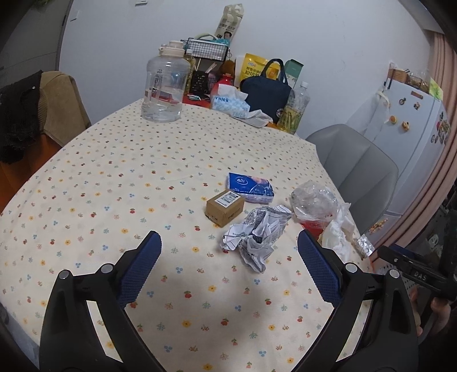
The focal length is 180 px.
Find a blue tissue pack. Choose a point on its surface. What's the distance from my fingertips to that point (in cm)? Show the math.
Where the fingertips would meet: pixel (228, 229), depth: about 13.1 cm
Blue tissue pack: pixel (254, 189), depth: about 27.6 cm
Forward = object depth - fingertip depth = 27.6 - 13.1 = 14.5 cm
Right of the fingertips: about 4.2 cm
Down from the fingertips: about -2.5 cm
Straight-line distance = sqrt(forward^2 + right^2 + down^2) = sqrt(14.5^2 + 4.2^2 + (-2.5)^2) = 15.3 cm
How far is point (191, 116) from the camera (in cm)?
52.8
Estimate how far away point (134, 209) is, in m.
0.208
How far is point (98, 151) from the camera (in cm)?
27.1
